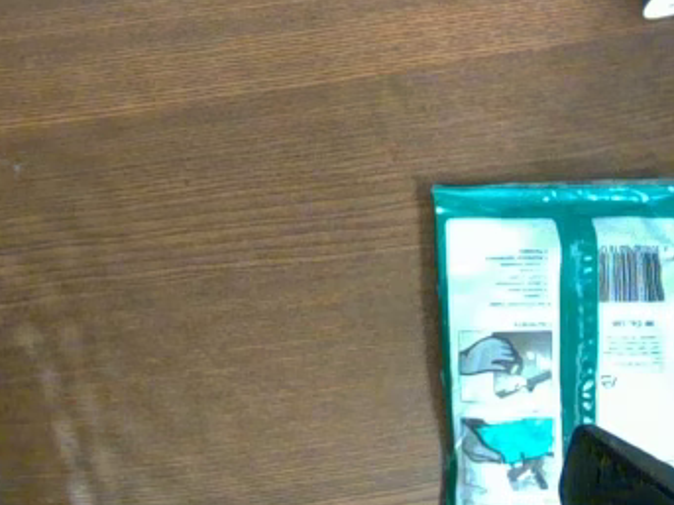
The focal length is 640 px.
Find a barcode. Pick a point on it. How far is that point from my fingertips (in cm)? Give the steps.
Where the fingertips would meet: at (246, 467), depth ≈ 9.5 cm
Barcode: at (631, 281), depth ≈ 34.6 cm
Ahead = object depth - fingertip depth = 34.6 - 9.5 = 25.1 cm
Right of the fingertips ≈ 20.8 cm
Down from the fingertips ≈ -1.2 cm
Straight-line distance = sqrt(ahead^2 + right^2 + down^2) = sqrt(25.1^2 + 20.8^2 + (-1.2)^2) = 32.6 cm
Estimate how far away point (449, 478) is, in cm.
36.3
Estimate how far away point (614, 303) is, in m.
0.35
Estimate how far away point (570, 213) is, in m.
0.35
